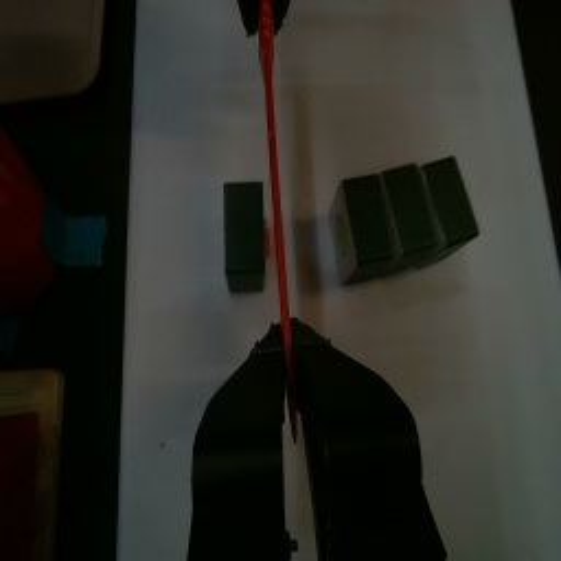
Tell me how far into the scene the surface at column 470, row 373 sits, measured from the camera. around 6.2 inches
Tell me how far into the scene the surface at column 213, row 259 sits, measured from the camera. around 6.5 inches
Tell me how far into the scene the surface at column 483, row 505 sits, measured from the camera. around 5.8 inches
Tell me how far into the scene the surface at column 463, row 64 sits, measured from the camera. around 7.4 inches
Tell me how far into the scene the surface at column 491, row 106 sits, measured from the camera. around 7.2 inches
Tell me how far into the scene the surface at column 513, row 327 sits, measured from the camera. around 6.3 inches
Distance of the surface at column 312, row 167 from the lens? around 7.0 inches
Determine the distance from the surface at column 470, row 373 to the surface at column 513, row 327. around 1.1 inches
